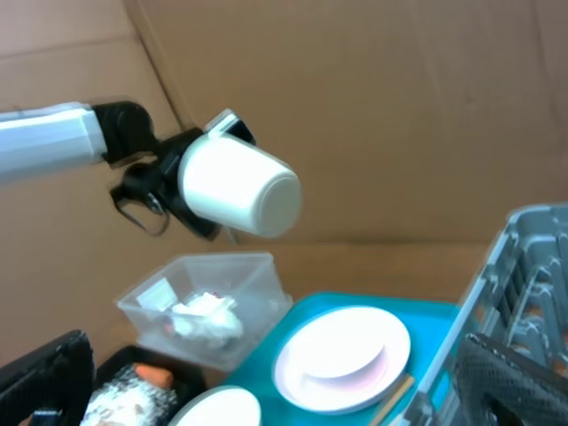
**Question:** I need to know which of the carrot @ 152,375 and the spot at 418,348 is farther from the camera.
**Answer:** Looks like the carrot @ 152,375.

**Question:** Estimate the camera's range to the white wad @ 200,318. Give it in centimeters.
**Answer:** About 58.5 cm.

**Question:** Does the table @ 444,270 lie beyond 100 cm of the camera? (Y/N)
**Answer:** N

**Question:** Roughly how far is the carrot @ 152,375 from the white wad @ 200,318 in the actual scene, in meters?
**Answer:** I get 0.158 m.

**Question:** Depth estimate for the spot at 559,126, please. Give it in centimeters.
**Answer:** Approximately 51.4 cm.

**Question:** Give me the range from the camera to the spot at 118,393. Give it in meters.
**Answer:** It's about 0.654 m away.

